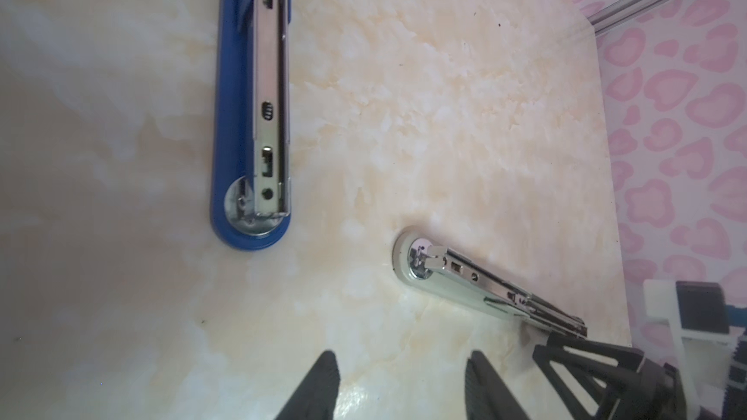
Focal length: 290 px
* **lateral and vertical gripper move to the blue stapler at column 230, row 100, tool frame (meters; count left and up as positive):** 0.082, 0.065
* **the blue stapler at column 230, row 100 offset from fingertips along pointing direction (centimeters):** 8.9
